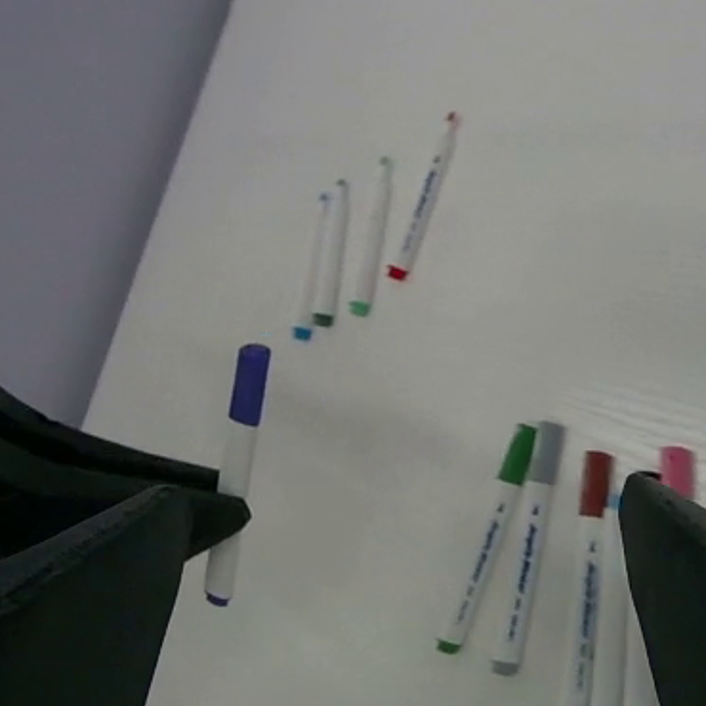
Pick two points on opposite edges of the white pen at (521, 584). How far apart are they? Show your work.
Actual size ≈ 12.2 cm
Opposite edges: (504, 675), (552, 422)
Size in the image = √((552 − 504)² + (675 − 422)²) = 258 px
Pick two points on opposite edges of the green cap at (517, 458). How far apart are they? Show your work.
Actual size ≈ 2.9 cm
Opposite edges: (510, 480), (528, 426)
Size in the image = √((528 − 510)² + (480 − 426)²) = 57 px
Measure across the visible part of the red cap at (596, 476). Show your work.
Actual size ≈ 3.0 cm
Opposite edges: (593, 516), (599, 452)
Size in the image = √((599 − 593)² + (516 − 452)²) = 64 px
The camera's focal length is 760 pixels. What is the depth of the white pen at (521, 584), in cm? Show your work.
Depth = focal length × actual size / size in the image = 760 × 12.2 / 258 = 35.9 cm
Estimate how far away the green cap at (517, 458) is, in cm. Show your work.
Depth = focal length × actual size / size in the image = 760 × 2.9 / 57 = 38.7 cm
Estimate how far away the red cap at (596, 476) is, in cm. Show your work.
Depth = focal length × actual size / size in the image = 760 × 3.0 / 64 = 35.6 cm
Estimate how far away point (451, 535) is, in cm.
39.9
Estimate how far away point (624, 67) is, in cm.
39.4
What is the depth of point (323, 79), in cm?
59.8
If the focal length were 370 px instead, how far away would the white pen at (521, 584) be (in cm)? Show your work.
Depth = focal length × actual size / size in the image = 370 × 12.2 / 258 = 17.5 cm
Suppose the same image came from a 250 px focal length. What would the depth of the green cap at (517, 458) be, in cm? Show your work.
Depth = focal length × actual size / size in the image = 250 × 2.9 / 57 = 12.7 cm
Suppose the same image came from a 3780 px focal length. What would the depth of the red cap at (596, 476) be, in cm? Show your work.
Depth = focal length × actual size / size in the image = 3780 × 3.0 / 64 = 177.2 cm
